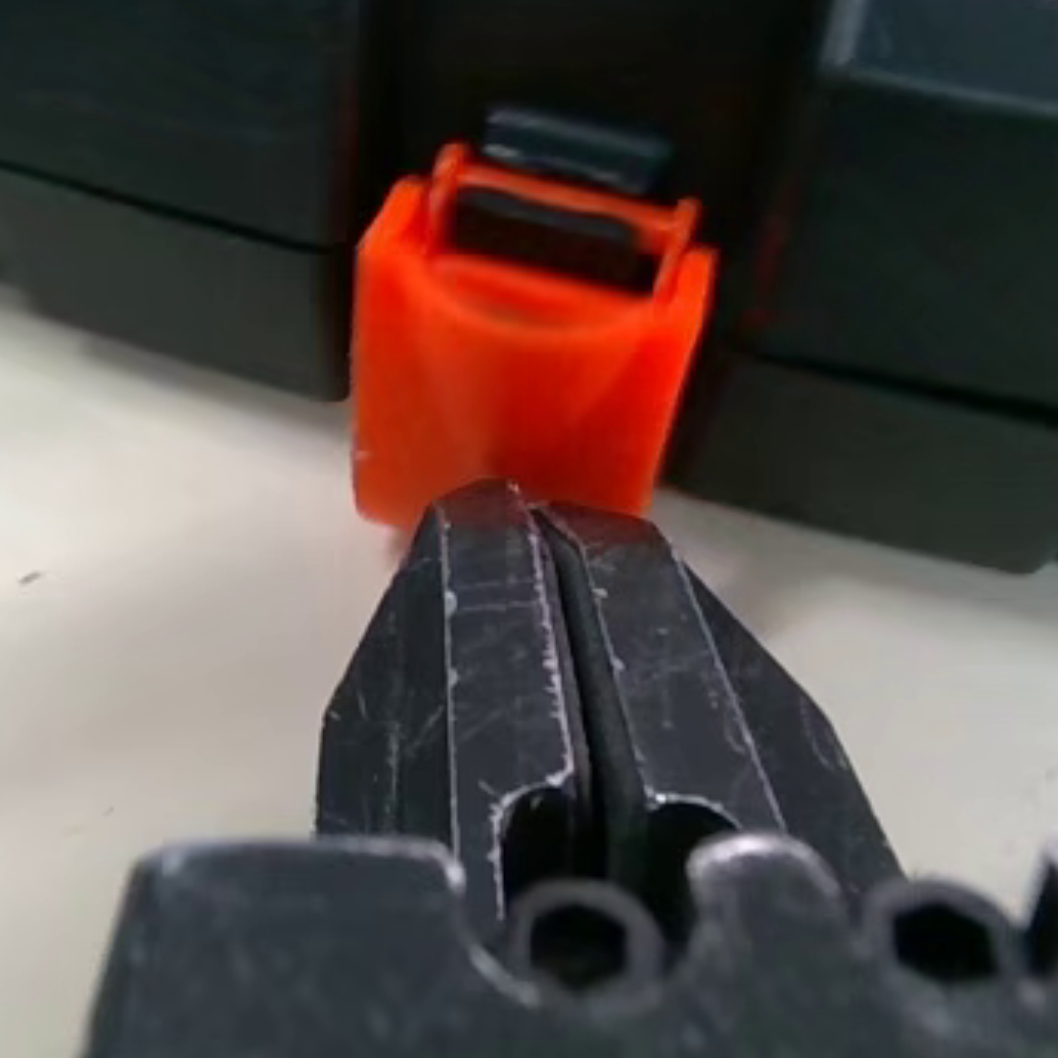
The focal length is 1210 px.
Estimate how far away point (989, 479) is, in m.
0.110
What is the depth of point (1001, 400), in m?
0.102
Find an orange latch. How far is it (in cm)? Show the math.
Pixel: (529, 308)
Edge pixels: (356, 318), (679, 394)
Size in pixels = √((679 − 356)² + (394 − 318)²) = 332 px
Real size ≈ 2.6 cm
Distance from the camera = focal length × real size ÷ size in pixels = 1210 × 2.6 ÷ 332 = 9.5 cm
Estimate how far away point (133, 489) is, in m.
0.119
